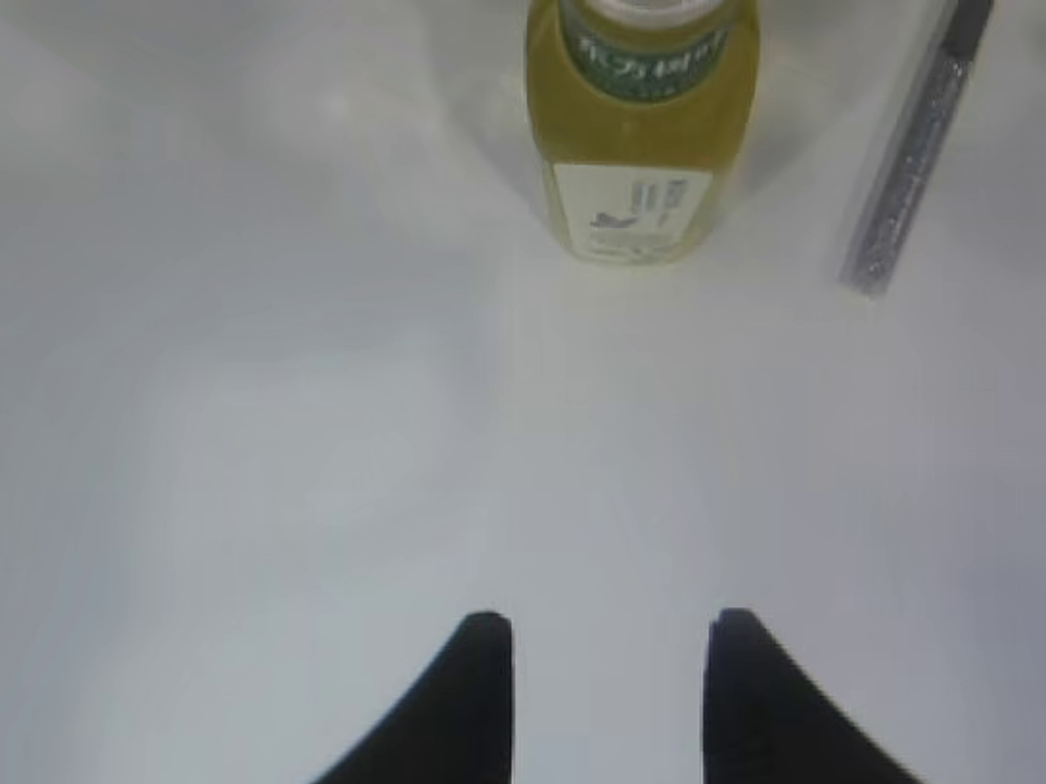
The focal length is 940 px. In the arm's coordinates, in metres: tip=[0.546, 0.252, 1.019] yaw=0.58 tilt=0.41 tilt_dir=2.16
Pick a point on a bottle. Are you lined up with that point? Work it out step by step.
Bottle: pixel (638, 85)
Spot straight below the gripper: (600, 535)
Error right in the picture ≈ 0.008 m
Error up in the picture ≈ 0.116 m
Picture right, in the arm's axes = (cos(yaw), sin(yaw)) = (cos(0.58), sin(0.58)) = (0.836, 0.548)
Picture up, in the arm's axes = (-sin(yaw), cos(yaw)) = (-0.548, 0.836)
Move = error right · picture right + error up · picture up = 0.008 · (0.836, 0.548) + 0.116 · (-0.548, 0.836) = (-0.057, 0.101) m
Goal = tip + move = (0.546, 0.252) + (-0.057, 0.101) = (0.489, 0.353) m
Distance to move = √((-0.057)² + 0.101²) = 0.116 m
Lined up (within 0.02 m)? 0.116 ≥ 0.02, so no
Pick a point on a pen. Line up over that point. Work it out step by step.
Pen: pixel (903, 183)
Spot straight below the gripper: (600, 535)
Error right in the picture ≈ 0.117 m
Error up in the picture ≈ 0.139 m
Picture right, in the arm's axes = (cos(yaw), sin(yaw)) = (cos(0.58), sin(0.58)) = (0.836, 0.548)
Picture up, in the arm's axes = (-sin(yaw), cos(yaw)) = (-0.548, 0.836)
Move = error right · picture right + error up · picture up = 0.117 · (0.836, 0.548) + 0.139 · (-0.548, 0.836) = (0.022, 0.180) m
Goal = tip + move = (0.546, 0.252) + (0.022, 0.180) = (0.568, 0.432) m
Distance to move = √(0.022² + 0.180²) = 0.181 m
Already lined up (within 0.02 m)? 0.181 ≥ 0.02, so no
